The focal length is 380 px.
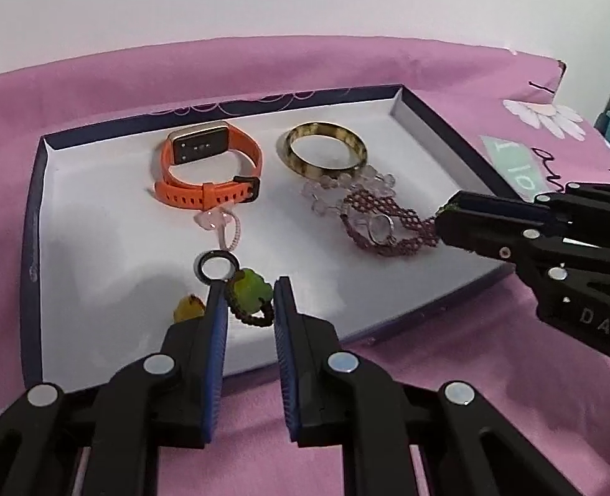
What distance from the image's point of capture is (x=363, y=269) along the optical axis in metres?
0.22

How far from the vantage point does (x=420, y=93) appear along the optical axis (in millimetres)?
351

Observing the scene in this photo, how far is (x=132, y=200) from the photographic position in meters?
0.22

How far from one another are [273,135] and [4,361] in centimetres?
23.6

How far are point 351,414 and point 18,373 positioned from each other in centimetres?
16.4

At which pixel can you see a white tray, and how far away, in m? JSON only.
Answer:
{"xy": [30, 227], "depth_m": 0.165}

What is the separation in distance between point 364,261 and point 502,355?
0.336 feet

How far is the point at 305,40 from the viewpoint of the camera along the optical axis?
0.34 metres

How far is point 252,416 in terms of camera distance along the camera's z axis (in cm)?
15.9

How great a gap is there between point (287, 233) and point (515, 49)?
49.7 centimetres

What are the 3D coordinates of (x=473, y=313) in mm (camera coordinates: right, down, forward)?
(101, 41, 211)

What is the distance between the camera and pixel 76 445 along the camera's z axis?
0.07m

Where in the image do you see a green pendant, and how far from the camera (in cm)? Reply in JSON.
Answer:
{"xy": [248, 292], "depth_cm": 12.7}

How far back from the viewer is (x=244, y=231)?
0.22 metres

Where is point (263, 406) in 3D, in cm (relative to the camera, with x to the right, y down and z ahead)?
(-1.6, 7.2, 16.3)

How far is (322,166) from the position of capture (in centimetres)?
26.9

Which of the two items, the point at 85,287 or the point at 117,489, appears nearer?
the point at 117,489

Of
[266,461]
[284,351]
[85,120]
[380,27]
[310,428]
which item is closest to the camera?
[310,428]

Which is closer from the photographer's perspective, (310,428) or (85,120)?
(310,428)
